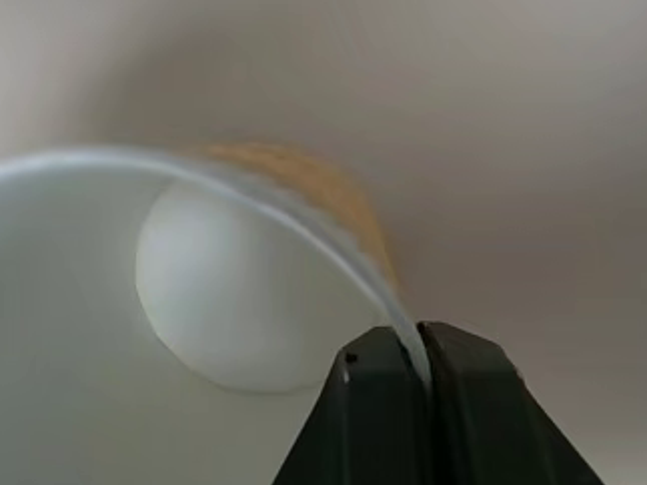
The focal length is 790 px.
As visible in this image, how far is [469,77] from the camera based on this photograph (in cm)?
17.2

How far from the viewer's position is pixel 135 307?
0.16m

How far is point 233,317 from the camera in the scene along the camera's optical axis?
15.9 cm

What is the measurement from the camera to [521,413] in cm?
7.1

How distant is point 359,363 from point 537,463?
0.02 m

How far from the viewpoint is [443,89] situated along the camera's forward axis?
0.17 meters

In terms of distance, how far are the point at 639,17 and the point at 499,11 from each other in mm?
28

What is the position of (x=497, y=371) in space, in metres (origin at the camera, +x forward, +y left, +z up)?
(0.076, -0.017, -0.013)

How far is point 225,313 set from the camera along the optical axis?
0.16 meters

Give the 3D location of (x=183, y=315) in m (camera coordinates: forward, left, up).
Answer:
(0.161, 0.029, -0.015)

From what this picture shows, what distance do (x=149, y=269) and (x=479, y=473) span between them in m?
0.11

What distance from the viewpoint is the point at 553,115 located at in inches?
6.57

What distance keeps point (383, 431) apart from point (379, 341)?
0.02m

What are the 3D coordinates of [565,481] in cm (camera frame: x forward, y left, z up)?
(6.6, -2.0, -2.0)

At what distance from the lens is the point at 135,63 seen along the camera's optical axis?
19.9 cm

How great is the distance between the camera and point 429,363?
8.2cm
